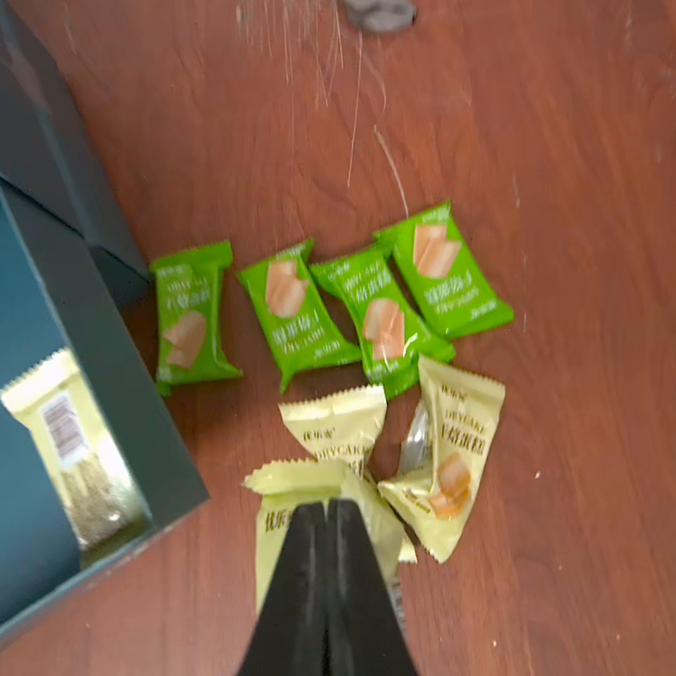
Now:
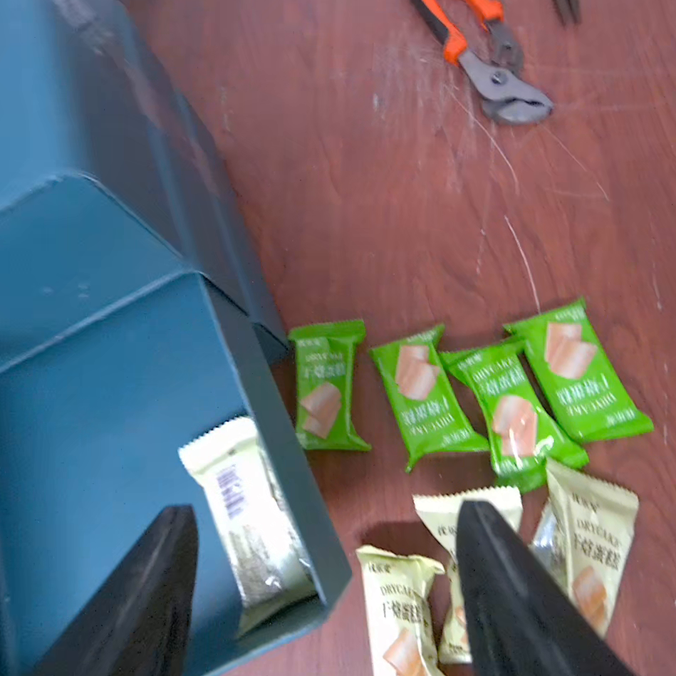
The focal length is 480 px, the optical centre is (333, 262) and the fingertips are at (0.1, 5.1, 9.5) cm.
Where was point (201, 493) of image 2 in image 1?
[27, 435]
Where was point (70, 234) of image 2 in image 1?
out of view
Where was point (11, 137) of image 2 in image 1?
out of view
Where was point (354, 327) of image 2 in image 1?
[219, 250]
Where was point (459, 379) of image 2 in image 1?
[328, 290]
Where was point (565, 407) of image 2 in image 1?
[432, 306]
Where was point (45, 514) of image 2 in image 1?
out of view
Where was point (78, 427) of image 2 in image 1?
out of view
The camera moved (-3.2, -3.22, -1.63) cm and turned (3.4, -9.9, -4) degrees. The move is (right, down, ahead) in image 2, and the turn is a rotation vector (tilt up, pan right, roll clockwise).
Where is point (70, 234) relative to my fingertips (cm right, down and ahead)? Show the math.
Match in image 1: out of view, so can't triangulate
Depth by eye ≈ 16.2 cm
Right of the camera = (x - centre x) · depth / focal length = (70 - 333) · 16.2 / 480 = -8.9 cm
Down from the camera = (y - centre y) · depth / focal length = (234 - 262) · 16.2 / 480 = -0.9 cm
From the fingertips = (right, down, depth) - fingertips = (-8.9, -0.9, 16.2) - (0.1, 5.1, 9.5) = (-9.0, -6.0, 6.7) cm
Would the fingertips close on that exact spot? no
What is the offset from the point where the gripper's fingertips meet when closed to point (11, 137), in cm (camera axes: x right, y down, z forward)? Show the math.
Match in image 1: out of view, so can't triangulate
Depth by eye ≈ 15.5 cm
Right of the camera ≈ -10.4 cm
Down from the camera ≈ -3.8 cm
From the fingertips = (right, down, depth) - fingertips = (-10.4, -3.8, 15.5) - (0.1, 5.1, 9.5) = (-10.5, -8.9, 6.0) cm
Would the fingertips close on that exact spot? no
